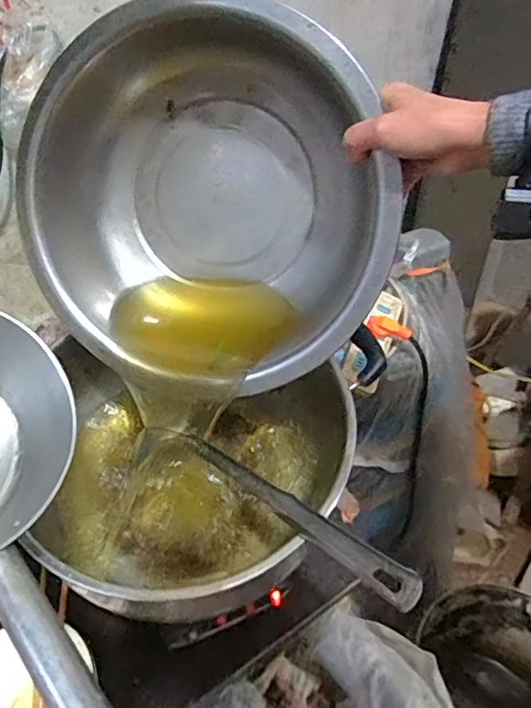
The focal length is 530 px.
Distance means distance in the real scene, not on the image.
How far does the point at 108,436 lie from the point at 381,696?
384 mm

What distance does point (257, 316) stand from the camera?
55.8cm

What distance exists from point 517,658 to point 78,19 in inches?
53.19

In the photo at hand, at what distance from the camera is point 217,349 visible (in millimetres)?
551

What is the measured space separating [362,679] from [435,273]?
0.608 meters

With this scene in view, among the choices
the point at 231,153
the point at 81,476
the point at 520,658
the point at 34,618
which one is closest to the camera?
the point at 34,618

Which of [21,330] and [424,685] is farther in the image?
[424,685]

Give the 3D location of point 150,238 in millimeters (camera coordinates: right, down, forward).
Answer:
(-134, -134, 583)

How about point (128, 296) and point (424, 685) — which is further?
point (424, 685)

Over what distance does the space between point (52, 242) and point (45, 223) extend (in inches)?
0.81

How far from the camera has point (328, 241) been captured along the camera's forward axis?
53.2 centimetres

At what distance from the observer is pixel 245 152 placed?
0.532m

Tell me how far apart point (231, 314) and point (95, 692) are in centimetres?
35.1

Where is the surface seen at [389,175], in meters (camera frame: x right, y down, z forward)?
(0.098, -0.144, 0.416)

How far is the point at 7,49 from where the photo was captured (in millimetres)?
575

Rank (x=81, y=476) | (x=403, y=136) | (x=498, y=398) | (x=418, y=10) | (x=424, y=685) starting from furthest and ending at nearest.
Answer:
1. (x=498, y=398)
2. (x=418, y=10)
3. (x=424, y=685)
4. (x=81, y=476)
5. (x=403, y=136)

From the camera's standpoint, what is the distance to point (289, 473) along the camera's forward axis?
60.2cm

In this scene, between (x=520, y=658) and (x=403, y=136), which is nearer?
(x=403, y=136)

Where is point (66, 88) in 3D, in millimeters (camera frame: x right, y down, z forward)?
(-188, -250, 444)

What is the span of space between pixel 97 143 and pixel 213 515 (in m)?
0.401

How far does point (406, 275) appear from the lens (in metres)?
0.931

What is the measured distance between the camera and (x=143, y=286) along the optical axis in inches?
22.79

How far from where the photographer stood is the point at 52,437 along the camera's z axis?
370 millimetres
